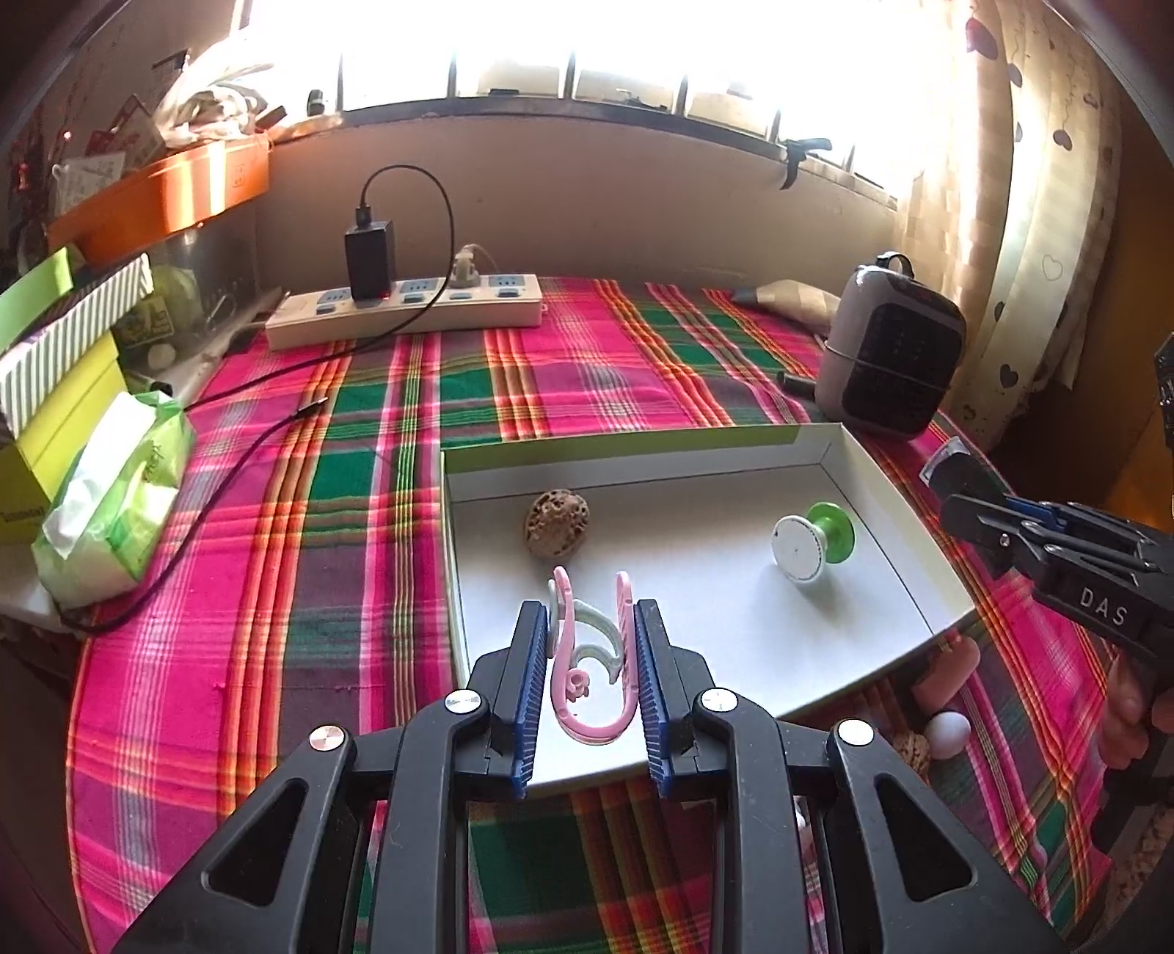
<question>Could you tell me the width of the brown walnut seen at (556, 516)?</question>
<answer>~2.7 centimeters</answer>
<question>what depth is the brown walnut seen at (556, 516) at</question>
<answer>~18.6 centimeters</answer>
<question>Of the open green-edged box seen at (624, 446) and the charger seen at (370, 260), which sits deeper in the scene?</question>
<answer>the charger</answer>
